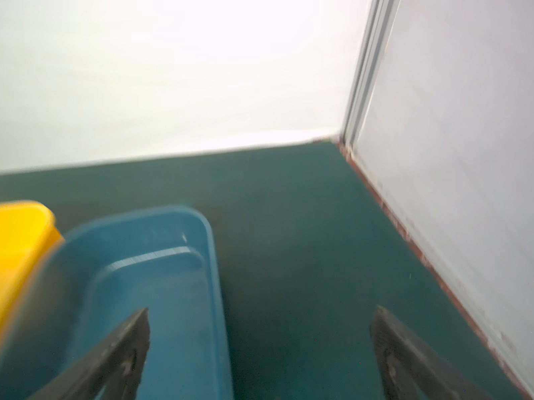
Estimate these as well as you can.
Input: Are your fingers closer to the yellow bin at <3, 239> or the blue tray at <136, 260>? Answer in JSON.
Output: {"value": "blue tray"}
